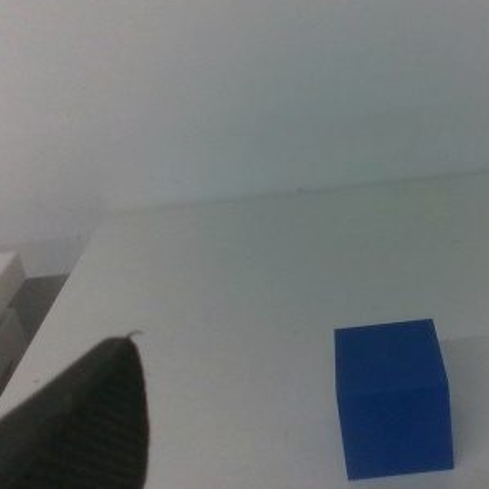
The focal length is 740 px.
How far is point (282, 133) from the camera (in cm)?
63.0
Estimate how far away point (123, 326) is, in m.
0.488
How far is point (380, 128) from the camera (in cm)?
63.0
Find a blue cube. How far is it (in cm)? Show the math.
Pixel: (391, 380)
Edge pixels: (337, 405), (448, 393)
Size in the image = sqrt((448 - 337)**2 + (405 - 393)**2) = 112 px
Real size ~ 4.8 cm
Distance from the camera = focal length * real size / size in the image = 740 * 4.8 / 112 = 31.7 cm
